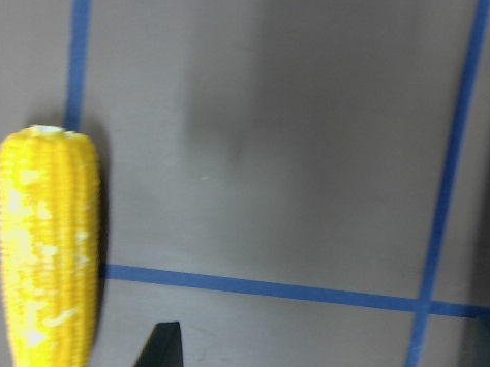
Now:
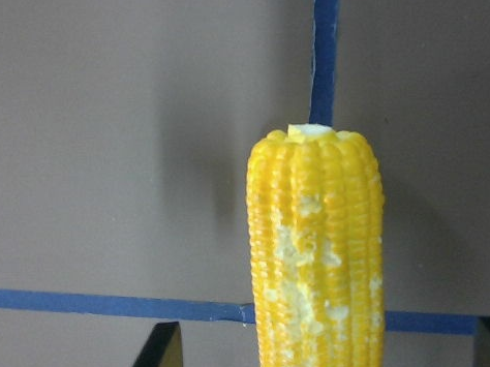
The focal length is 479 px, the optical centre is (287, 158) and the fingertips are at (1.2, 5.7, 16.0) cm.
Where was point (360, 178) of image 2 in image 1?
[68, 163]
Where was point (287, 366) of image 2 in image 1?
[13, 286]
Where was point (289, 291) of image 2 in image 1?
[16, 234]
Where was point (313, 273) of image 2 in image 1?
[32, 222]
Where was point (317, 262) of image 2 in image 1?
[35, 215]
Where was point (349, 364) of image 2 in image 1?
[57, 286]
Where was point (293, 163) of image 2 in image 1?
[22, 149]
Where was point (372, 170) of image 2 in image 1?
[82, 159]
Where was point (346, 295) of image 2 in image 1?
[55, 239]
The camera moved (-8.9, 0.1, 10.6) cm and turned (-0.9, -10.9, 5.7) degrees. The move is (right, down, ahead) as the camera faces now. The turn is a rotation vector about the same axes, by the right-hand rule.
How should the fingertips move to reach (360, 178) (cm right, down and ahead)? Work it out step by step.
Same point in image 1: (68, 163)
Lens distortion: small
With the camera's turn undone = (68, 163) rotated by (0.9, 10.9, -5.7) degrees = (171, 171)
Parallax in x = 171 - 360 = -189 px
Pixels from centre = 171 - 287 = -116 px
Depth = (focal length * move right - pixels from centre * move ahead) / parallax = (479 * (-8.9) - (-116) * 10.6) / (-189) = (-4263.1 - (-1229.6)) / (-189) = -3033.5 / (-189) = 16.1 cm
Right of the camera = (x - centre x) * depth / focal length = (360 - 287) * 16.1 / 479 = 2.5 cm
Down from the camera = (y - centre y) * depth / focal length = (178 - 158) * 16.1 / 479 = 0.7 cm
Offset = (right, down, depth) - fingertips = (2.5, 0.7, 16.1) - (1.2, 5.7, 16.0) = (1.3, -5.0, 0.1) cm
Would the fingertips close on that exact spot? no
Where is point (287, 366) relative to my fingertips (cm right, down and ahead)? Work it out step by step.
Same point in image 1: (13, 286)
Lens distortion: small
With the camera's turn undone = (13, 286) rotated by (0.9, 10.9, -5.7) degrees = (136, 288)
Parallax in x = 136 - 287 = -151 px
Pixels from centre = 136 - 287 = -151 px
Depth = (focal length * move right - pixels from centre * move ahead) / parallax = (479 * (-8.9) - (-151) * 10.6) / (-151) = (-4263.1 - (-1600.6)) / (-151) = -2662.5 / (-151) = 17.6 cm
Right of the camera = (x - centre x) * depth / focal length = (287 - 287) * 17.6 / 479 = 0.0 cm
Down from the camera = (y - centre y) * depth / focal length = (366 - 158) * 17.6 / 479 = 7.6 cm
Offset = (right, down, depth) - fingertips = (0.0, 7.6, 17.6) - (1.2, 5.7, 16.0) = (-1.2, 1.9, 1.6) cm
Would the fingertips close on that exact spot? no
